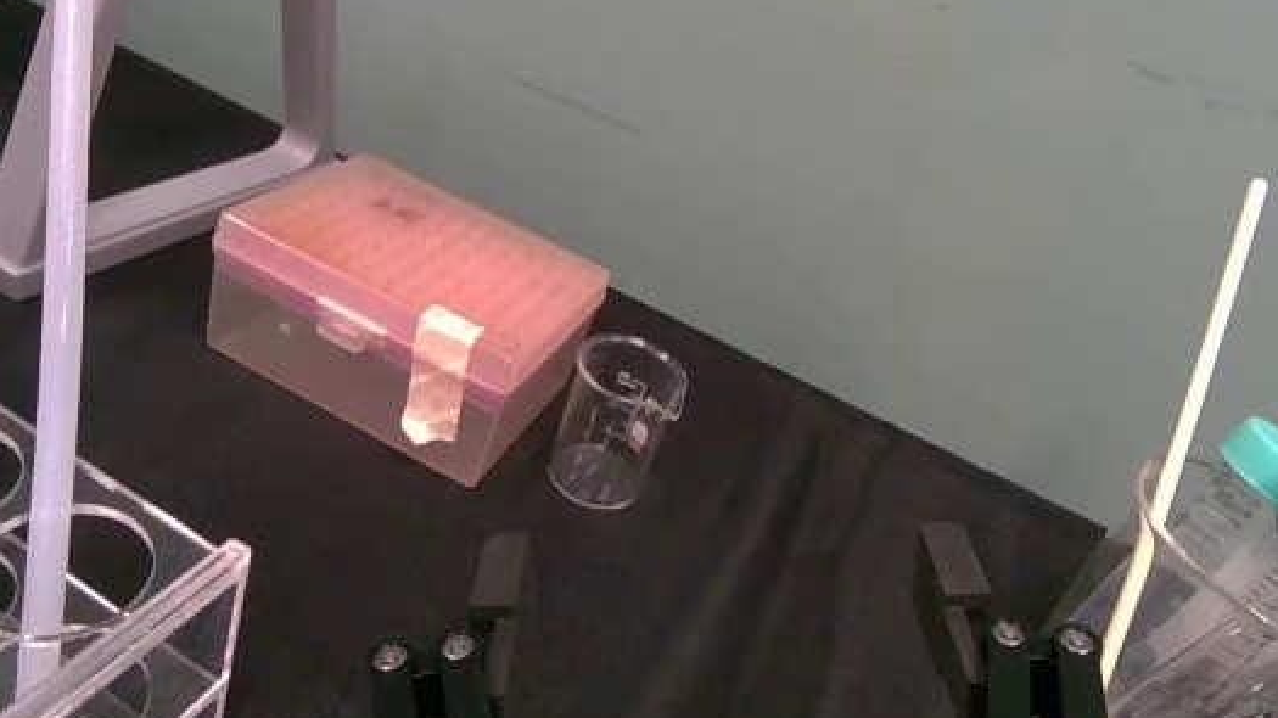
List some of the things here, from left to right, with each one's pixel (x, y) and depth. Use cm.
- pink pipette tip box: [412, 312], 30.8 cm
- small glass beaker: [626, 390], 34.7 cm
- white plastic rod: [1142, 558], 26.3 cm

